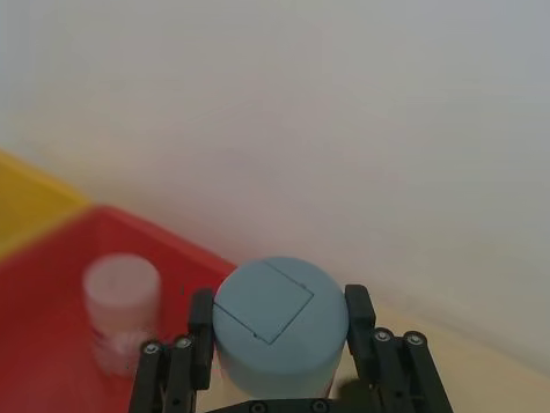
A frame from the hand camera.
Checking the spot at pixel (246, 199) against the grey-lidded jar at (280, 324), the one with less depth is the grey-lidded jar at (280, 324).
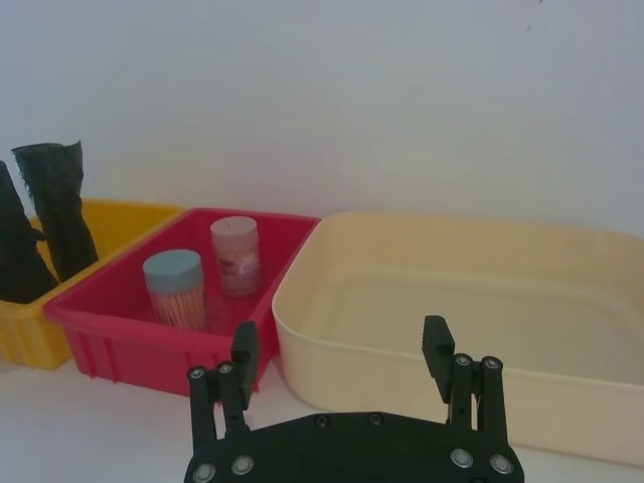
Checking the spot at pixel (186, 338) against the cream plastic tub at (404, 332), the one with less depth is the spot at pixel (186, 338).
